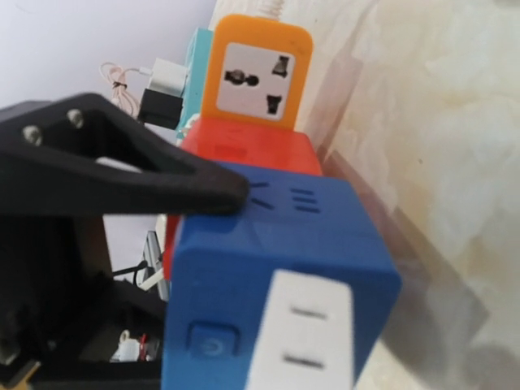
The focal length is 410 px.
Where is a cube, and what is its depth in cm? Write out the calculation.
Location: (260, 244)
Opposite edges: (172, 273), (394, 302)
Size in pixels = sqrt((394 - 172)^2 + (302 - 273)^2) = 224 px
True size: about 5.6 cm
Depth = focal length * true size / size in pixels = 410 * 5.6 / 224 = 10.2 cm
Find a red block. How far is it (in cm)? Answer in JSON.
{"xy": [252, 150], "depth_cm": 17.2}
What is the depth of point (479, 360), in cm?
10.8
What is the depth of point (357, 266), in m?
0.098
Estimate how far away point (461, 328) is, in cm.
11.7
